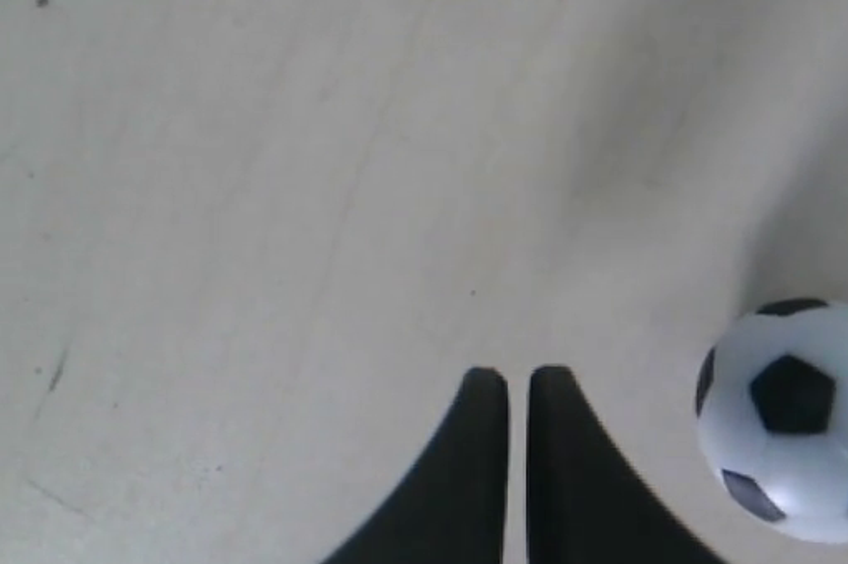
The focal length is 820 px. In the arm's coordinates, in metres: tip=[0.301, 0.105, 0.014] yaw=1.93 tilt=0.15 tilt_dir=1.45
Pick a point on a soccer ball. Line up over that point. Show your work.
Soccer ball: at (817, 417)
Going straight down, the gripper lands at: (510, 359)
Error right in the picture ≈ 0.037 m
Error up in the picture ≈ 0.008 m (as if seen from straight overhead; perspective puts the point's pixel below the landing spot)
Picture right, in the arm's axes = (cos(yaw), sin(yaw)) = (cos(1.93), sin(1.93)) = (-0.352, 0.936)
Picture up, in the arm's axes = (-sin(yaw), cos(yaw)) = (-0.936, -0.352)
Move = error right × picture right + error up × picture up = 0.037 × (-0.352, 0.936) + 0.008 × (-0.936, -0.352) = (-0.021, 0.032) m
New position = tip + move = (0.301, 0.105) + (-0.021, 0.032) = (0.280, 0.137) m
Distance to move = √((-0.021)² + 0.032²) = 0.038 m
Lined up before moving (within 0.02 m)? 0.038 ≥ 0.02, so no
